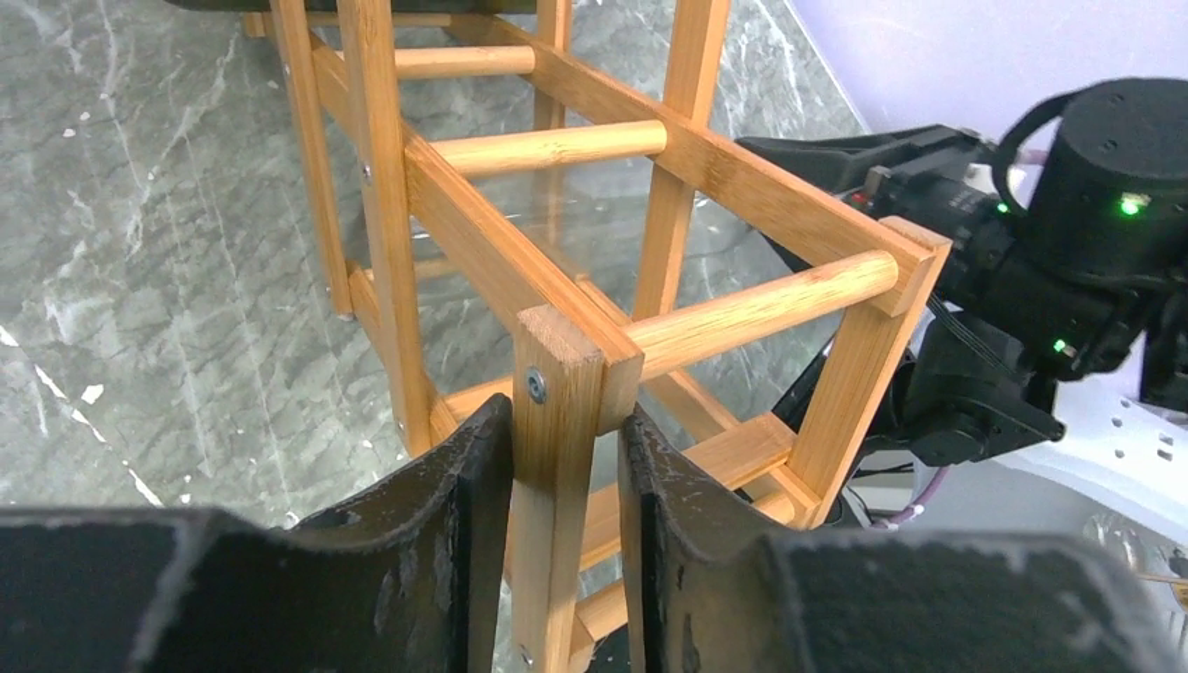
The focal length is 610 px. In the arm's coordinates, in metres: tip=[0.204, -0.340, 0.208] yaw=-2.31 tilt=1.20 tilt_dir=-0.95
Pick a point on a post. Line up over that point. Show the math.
Post: at (558, 356)
Spot straight below the gripper: (567, 411)
Gap right in the picture: about -0.022 m
Gap up in the picture: about 0.003 m
Picture right, in the arm's axes = (cos(yaw), sin(yaw)) = (cos(-2.31), sin(-2.31)) = (-0.674, -0.739)
Picture up, in the arm's axes = (-sin(yaw), cos(yaw)) = (0.739, -0.674)
Move = gap right * picture right + gap up * picture up = -0.022 * (-0.674, -0.739) + 0.003 * (0.739, -0.674) = (0.017, 0.014) m
New position = tip + move = (0.204, -0.340) + (0.017, 0.014) = (0.221, -0.326) m
Length of the move = sqrt(0.017^2 + 0.014^2) = 0.022 m
Lined up before moving (within 0.02 m)? 0.022 >= 0.02, so no
